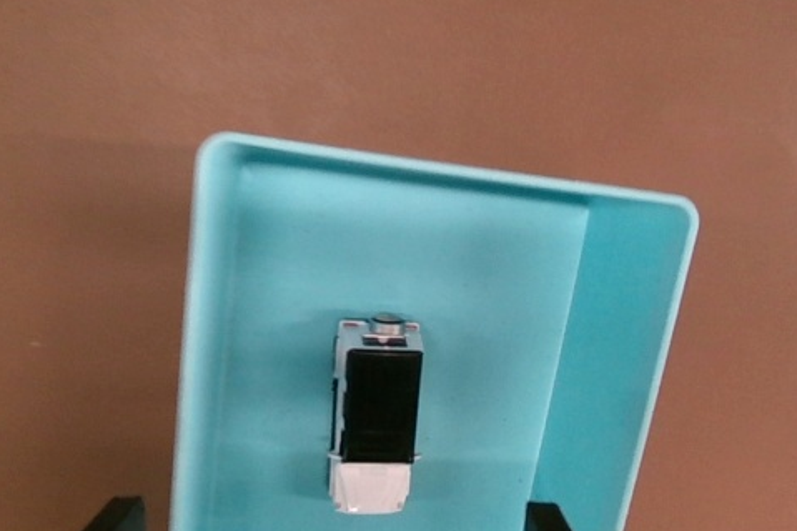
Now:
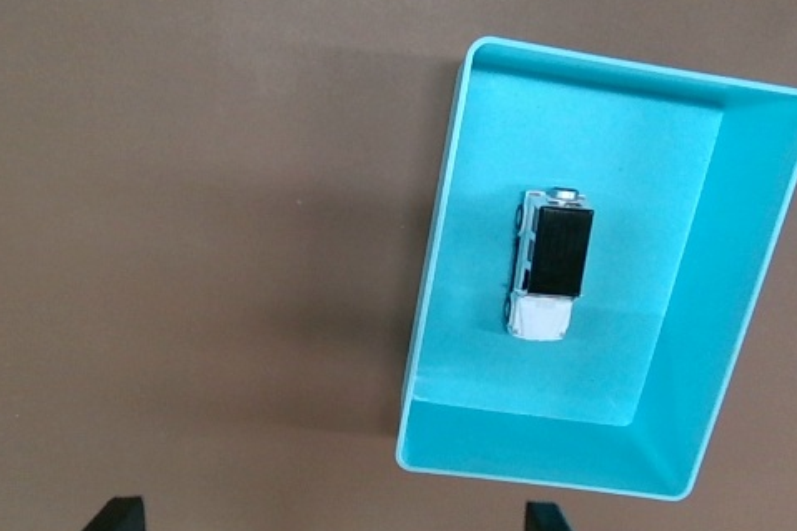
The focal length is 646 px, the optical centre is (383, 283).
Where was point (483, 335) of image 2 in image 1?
[303, 503]
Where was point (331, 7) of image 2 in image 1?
[56, 84]
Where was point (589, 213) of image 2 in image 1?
[416, 355]
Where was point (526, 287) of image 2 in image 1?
[343, 451]
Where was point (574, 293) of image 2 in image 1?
[408, 456]
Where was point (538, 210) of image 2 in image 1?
[348, 354]
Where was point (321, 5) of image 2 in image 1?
[42, 82]
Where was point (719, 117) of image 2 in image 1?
[584, 217]
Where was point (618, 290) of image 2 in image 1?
[474, 435]
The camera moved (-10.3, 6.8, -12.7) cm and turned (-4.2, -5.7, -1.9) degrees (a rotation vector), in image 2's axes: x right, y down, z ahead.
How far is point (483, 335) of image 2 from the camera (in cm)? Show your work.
Same point in image 1: (303, 503)
Lens distortion: small
Corrected for the turn = (303, 503) rotated by (4.2, 5.7, 1.9) degrees = (362, 448)
Disparity in x = 362 - 483 = -121 px
Pixels from centre = 362 - 383 = -21 px
Depth = (focal length × move right - pixels from centre × move ahead) / disparity = (646 × (-10.3) - (-21) × (-12.7)) / (-121) = (-6653.8 - 266.7) / (-121) = -6920.5 / (-121) = 57.2 cm
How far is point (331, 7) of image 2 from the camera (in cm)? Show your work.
Same point in image 1: (56, 84)
Lens distortion: small
Corrected for the turn = (56, 84) rotated by (4.2, 5.7, 1.9) degrees = (133, 31)
Disparity in x = 133 - 331 = -198 px
Pixels from centre = 133 - 383 = -250 px
Depth = (focal length × move right - pixels from centre × move ahead) / disparity = (646 × (-10.3) - (-250) × (-12.7)) / (-198) = (-6653.8 - 3175) / (-198) = -9828.8 / (-198) = 49.6 cm
